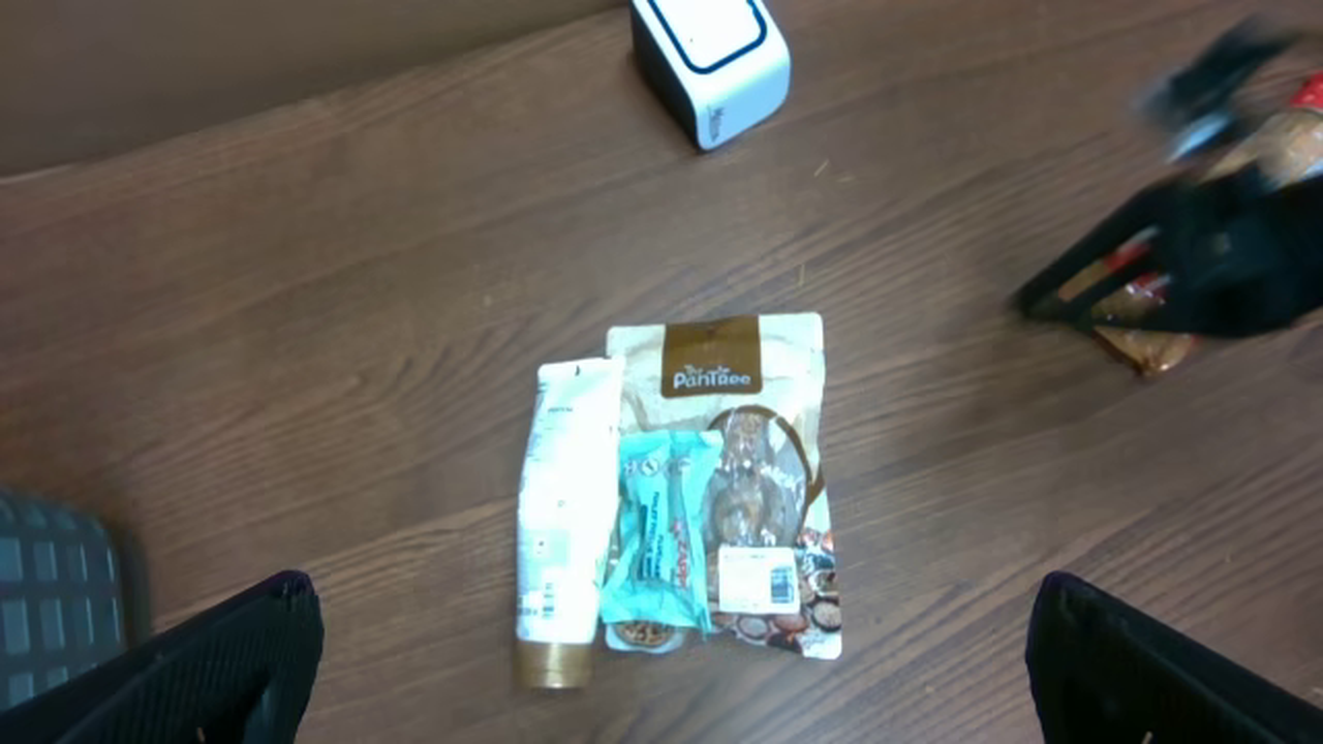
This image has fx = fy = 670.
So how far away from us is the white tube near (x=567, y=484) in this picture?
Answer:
about 44.6 cm
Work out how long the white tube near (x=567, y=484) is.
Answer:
about 21.5 cm
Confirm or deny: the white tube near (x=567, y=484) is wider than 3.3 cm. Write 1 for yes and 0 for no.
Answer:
1
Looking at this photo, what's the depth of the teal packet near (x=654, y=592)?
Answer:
about 41.6 cm
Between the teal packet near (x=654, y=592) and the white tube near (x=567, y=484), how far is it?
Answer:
about 9.0 cm
